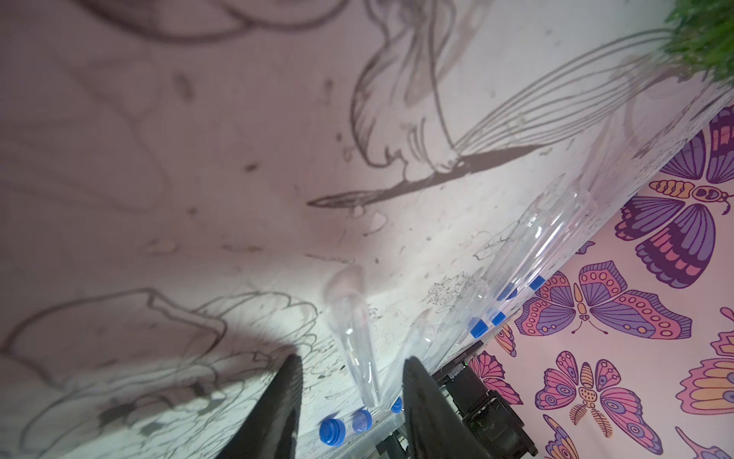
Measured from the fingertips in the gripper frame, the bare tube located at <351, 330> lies 1 mm left, 6 mm up and 12 mm forward.
